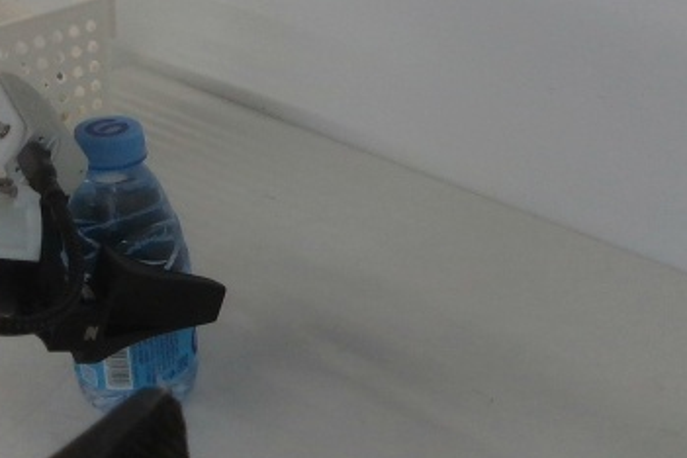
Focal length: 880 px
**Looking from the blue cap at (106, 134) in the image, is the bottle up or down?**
down

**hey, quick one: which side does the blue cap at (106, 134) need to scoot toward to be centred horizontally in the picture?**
right

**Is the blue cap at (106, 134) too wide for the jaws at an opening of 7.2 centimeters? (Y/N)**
N

